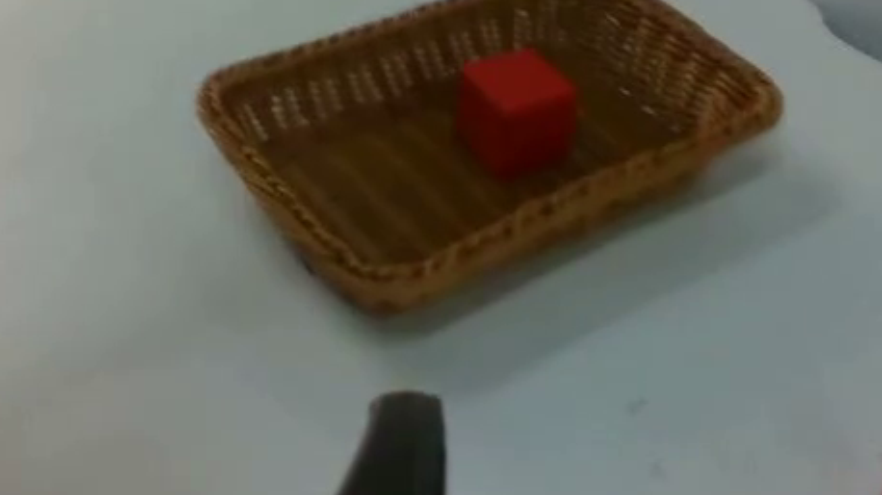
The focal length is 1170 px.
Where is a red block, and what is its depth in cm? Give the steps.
Pixel: (517, 116)
Endpoints: (459, 127), (575, 100)
Span in pixels = √((575 − 459)² + (127 − 100)²) = 119 px
Real span ≈ 6.8 cm
Distance from the camera = focal length × real span / span in pixels = 1170 × 6.8 / 119 = 66.9 cm
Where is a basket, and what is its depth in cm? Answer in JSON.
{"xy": [334, 126], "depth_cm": 68.9}
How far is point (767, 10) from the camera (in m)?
0.848
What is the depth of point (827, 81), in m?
0.783
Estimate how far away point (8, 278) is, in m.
0.614
